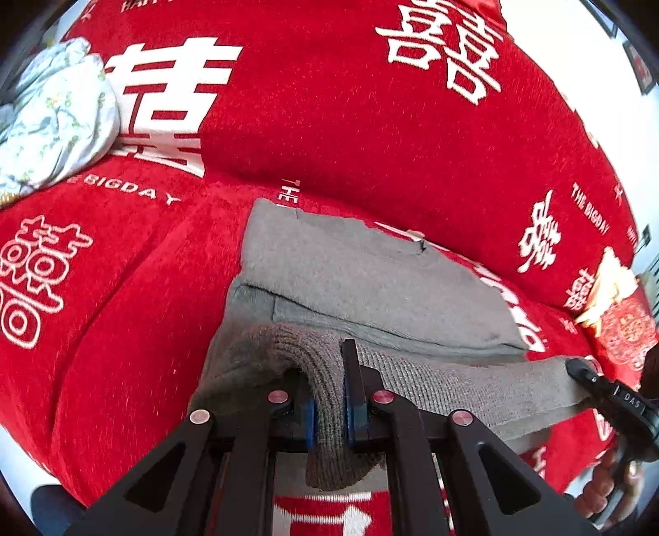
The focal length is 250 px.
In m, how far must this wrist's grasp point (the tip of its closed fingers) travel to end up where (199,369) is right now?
0.110

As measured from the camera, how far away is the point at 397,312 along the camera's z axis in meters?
0.255

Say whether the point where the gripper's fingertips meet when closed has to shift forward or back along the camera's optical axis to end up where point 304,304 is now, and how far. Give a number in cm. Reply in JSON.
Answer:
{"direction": "forward", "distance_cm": 8.8}

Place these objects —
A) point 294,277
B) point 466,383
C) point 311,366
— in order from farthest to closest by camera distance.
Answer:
point 294,277 → point 466,383 → point 311,366

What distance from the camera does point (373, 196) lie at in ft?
1.362

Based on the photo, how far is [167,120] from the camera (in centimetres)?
31.8

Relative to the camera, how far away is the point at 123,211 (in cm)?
25.6

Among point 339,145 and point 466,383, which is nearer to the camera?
point 466,383

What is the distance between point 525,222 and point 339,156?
0.420 meters

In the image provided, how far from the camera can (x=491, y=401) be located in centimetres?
13.6

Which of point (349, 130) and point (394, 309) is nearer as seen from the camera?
point (394, 309)

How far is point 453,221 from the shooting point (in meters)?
0.428

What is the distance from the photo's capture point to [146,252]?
24.5cm

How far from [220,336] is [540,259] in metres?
0.681

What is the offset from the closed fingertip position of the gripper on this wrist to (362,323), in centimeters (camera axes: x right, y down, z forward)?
(2.8, 0.3, 9.7)

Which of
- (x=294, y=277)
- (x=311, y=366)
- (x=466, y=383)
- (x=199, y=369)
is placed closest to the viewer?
(x=311, y=366)

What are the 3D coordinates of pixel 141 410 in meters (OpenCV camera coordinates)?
(-0.140, 0.094, 0.130)

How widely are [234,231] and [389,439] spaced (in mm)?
291

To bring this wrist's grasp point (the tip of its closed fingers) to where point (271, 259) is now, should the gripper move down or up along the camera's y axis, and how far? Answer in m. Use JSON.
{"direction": "up", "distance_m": 0.056}

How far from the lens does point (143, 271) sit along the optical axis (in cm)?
22.1

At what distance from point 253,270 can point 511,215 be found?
500mm

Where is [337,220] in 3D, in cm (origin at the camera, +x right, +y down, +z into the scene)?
(0.9, -9.3, 37.8)

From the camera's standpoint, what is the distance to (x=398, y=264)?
355mm

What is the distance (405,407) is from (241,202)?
1.220 ft

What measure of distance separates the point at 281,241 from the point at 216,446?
22.6cm

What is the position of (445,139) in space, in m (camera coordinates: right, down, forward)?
(0.194, -0.242, 0.352)
